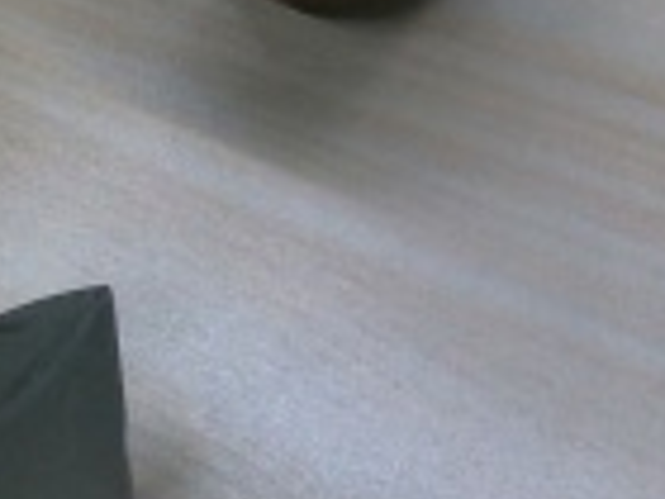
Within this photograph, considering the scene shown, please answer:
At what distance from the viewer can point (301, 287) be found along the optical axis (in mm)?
117

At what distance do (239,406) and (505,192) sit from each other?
4.0 cm

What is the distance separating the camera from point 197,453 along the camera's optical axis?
10.9 cm

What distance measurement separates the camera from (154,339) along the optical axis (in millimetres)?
116

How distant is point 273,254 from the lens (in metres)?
0.12

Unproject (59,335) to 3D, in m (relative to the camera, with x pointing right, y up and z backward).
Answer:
(-0.021, -0.007, -0.083)

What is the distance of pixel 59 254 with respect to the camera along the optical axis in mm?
123

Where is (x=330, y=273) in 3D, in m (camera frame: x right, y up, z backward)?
(0.000, -0.003, -0.118)

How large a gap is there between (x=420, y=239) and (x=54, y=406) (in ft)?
0.17

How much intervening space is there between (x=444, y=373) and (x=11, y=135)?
0.06 metres

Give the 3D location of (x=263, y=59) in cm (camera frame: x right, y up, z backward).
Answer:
(-0.8, 2.4, -13.4)

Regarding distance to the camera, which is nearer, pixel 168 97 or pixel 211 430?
pixel 211 430

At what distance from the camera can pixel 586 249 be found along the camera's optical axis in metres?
0.12

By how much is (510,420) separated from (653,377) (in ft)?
0.05

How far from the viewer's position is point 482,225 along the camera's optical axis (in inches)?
4.69

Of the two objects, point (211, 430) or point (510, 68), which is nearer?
point (211, 430)

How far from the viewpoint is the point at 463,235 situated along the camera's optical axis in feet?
0.39

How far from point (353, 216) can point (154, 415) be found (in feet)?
0.10

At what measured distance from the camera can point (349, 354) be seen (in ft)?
0.37
